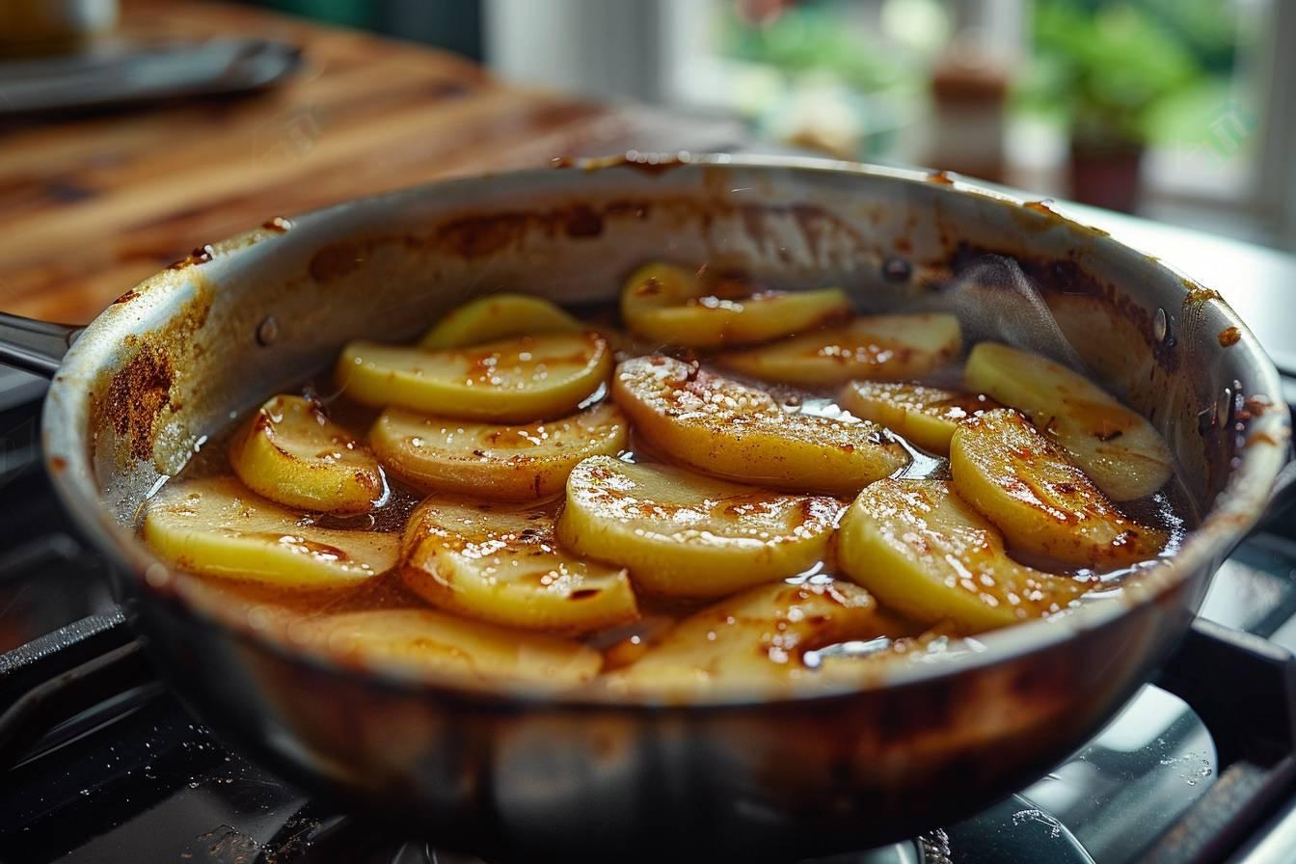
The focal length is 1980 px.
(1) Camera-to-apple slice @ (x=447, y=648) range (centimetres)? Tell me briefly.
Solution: Estimated at 41.7 centimetres.
